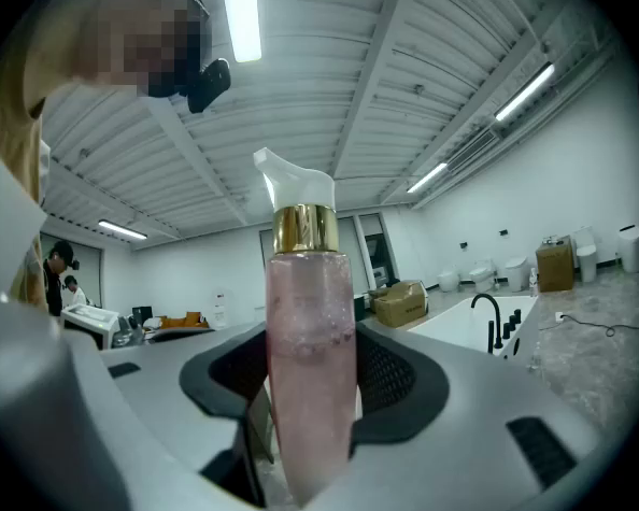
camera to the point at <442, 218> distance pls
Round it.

Around 366 cm.

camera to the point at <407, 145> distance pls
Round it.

Around 212 cm.

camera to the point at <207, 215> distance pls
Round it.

Around 293 cm.

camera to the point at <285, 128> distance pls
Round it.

Around 152 cm.

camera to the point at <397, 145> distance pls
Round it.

Around 212 cm.

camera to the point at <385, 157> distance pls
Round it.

Around 239 cm.

